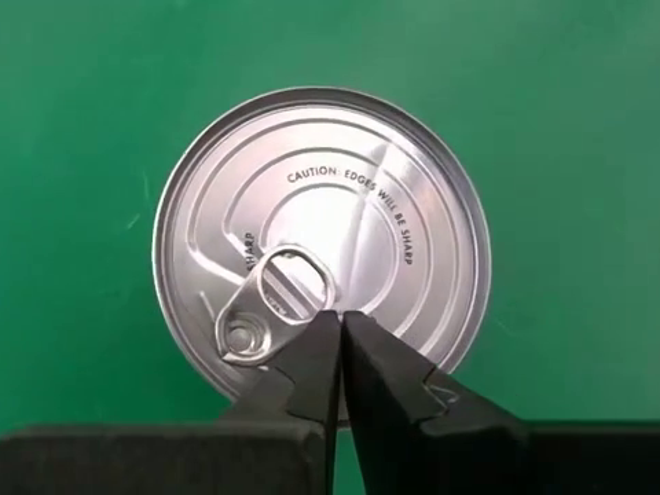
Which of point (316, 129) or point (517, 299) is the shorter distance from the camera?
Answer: Looks like point (316, 129).
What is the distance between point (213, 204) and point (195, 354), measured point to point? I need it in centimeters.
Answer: Looks like 3.8 cm.
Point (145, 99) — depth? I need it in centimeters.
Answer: 13.2 cm, roughly.
